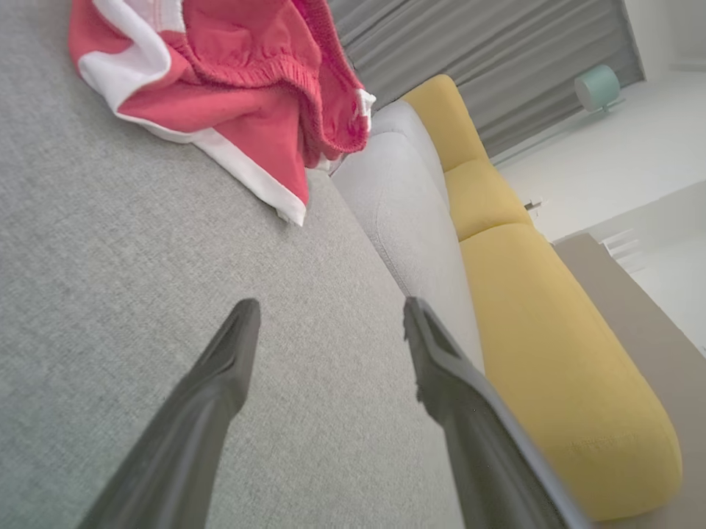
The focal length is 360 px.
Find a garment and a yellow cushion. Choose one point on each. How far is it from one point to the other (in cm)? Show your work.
Garment: at (223, 72), depth: about 20.1 cm
Yellow cushion: at (562, 373), depth: about 86.0 cm
Gap in the image plane: about 71.2 cm
Depth gap = 86.0 - 20.1 = 65.9 cm
Distance = sqrt(gap in the image plane^2 + depth gap^2) = sqrt(71.2^2 + 65.9^2) = 97.0 cm
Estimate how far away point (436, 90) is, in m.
2.529
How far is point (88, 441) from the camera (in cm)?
11.9
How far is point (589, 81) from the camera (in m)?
2.605
